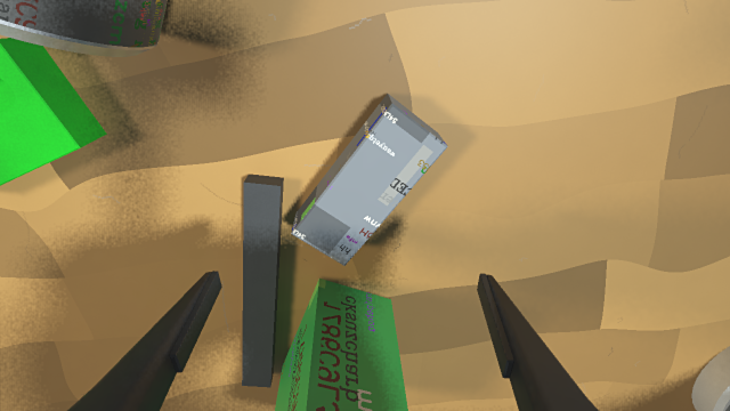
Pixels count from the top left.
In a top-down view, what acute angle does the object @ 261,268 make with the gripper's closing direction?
roughly 82°
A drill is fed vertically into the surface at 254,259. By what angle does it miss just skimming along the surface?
roughly 90°
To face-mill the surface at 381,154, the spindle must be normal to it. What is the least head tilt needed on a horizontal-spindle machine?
roughly 90°
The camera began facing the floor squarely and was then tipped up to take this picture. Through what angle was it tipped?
roughly 26°
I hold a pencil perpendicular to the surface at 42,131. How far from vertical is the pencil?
roughly 0°
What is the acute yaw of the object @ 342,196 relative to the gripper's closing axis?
roughly 52°
